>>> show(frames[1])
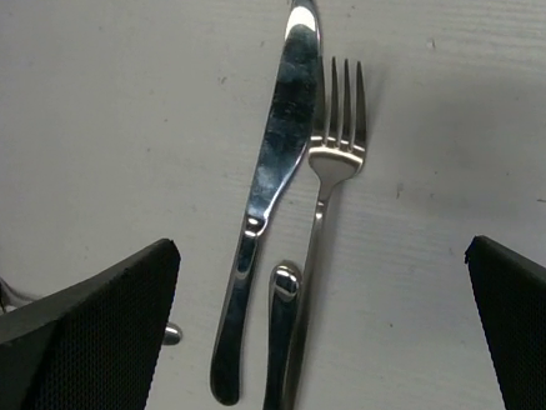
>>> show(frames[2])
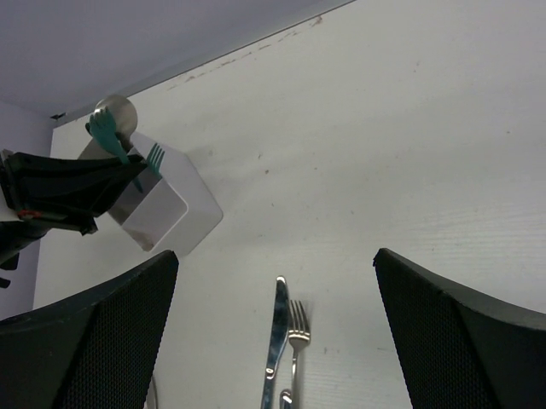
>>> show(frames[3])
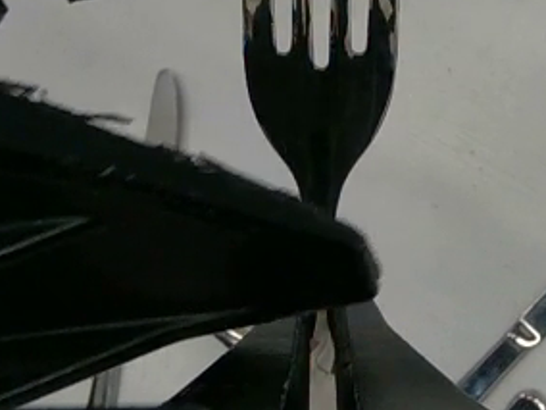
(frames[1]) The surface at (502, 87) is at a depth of 191 mm.
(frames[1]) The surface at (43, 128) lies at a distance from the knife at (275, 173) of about 151 mm.
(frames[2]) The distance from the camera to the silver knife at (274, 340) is 403 mm.
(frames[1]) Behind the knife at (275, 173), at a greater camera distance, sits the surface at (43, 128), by 58 mm.
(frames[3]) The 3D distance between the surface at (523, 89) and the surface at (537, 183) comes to 47 mm.
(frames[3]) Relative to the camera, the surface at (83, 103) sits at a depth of 461 mm.
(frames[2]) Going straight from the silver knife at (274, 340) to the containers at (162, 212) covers 225 mm.
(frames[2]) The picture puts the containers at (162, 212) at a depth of 458 mm.
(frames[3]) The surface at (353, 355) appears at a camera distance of 95 mm.
